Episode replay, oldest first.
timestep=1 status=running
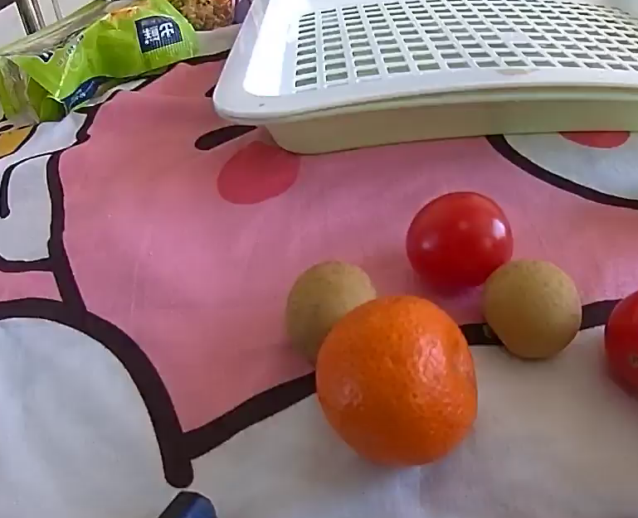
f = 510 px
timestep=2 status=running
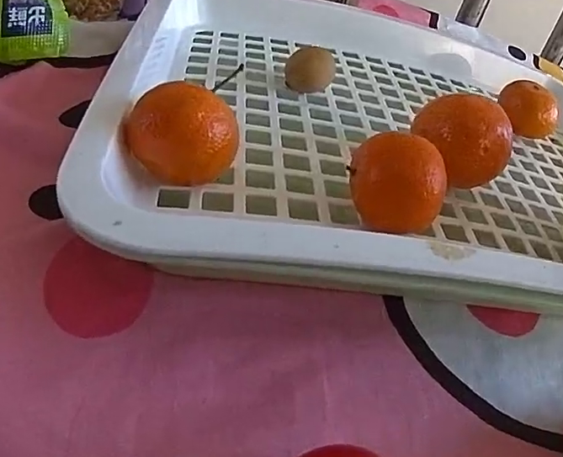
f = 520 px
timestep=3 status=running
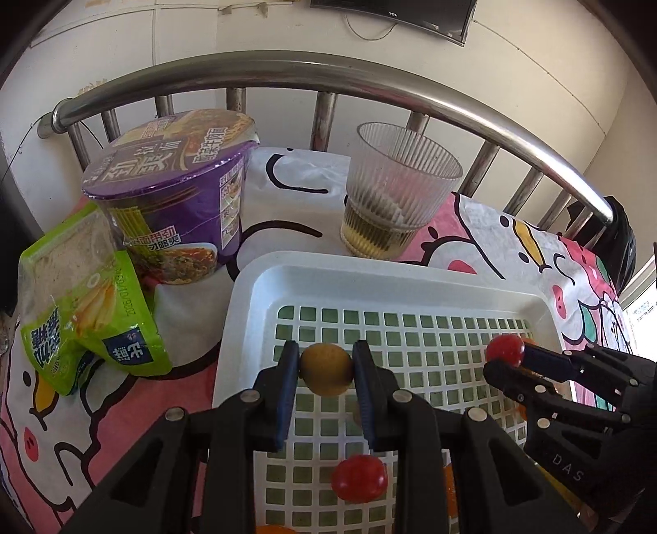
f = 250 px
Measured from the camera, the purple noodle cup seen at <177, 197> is five inches away.
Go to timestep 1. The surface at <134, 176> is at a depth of nine inches.
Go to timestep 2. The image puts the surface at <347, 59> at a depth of thirteen inches.
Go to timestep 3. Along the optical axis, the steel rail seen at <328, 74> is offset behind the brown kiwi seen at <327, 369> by six inches.
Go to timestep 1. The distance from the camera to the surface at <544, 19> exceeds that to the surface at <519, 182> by five inches.
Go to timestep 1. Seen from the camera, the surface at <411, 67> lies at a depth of ten inches.
